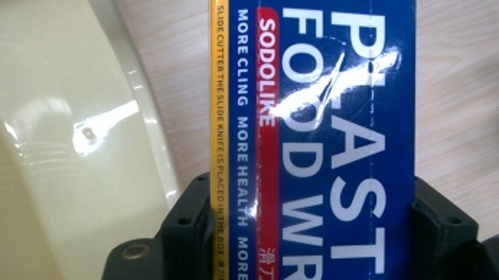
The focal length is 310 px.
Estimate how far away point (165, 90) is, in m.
0.320
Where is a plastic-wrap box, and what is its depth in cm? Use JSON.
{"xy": [313, 58], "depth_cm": 8.1}
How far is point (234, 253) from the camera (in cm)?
8.0
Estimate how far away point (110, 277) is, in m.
0.059
